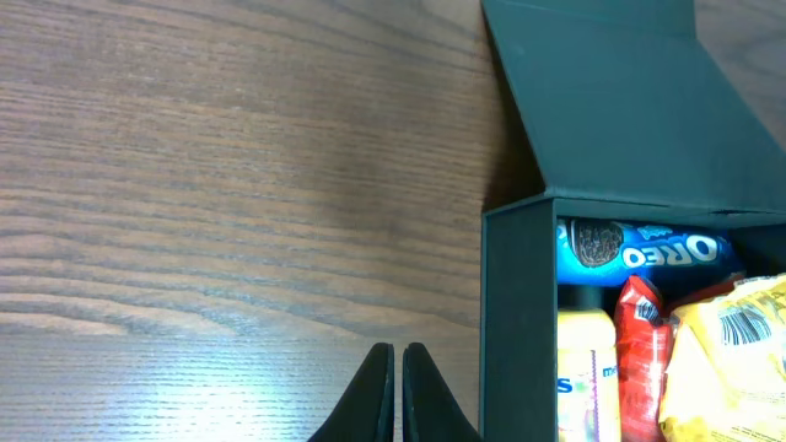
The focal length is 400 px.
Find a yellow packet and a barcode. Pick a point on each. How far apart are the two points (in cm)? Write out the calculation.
Yellow packet: at (725, 397), depth ≈ 22.7 cm
Barcode: at (746, 327), depth ≈ 21.4 cm
Offset in the image plane ≈ 4.4 cm
Depth offset = 22.7 − 21.4 = 1.3 cm
Distance = √(offset in the image plane² + depth offset²) = √(4.4² + 1.3²) = 4.6 cm
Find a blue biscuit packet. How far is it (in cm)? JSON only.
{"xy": [683, 257], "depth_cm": 26.5}
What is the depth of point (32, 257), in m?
0.22
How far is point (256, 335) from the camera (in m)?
0.24
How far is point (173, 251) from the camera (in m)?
0.24
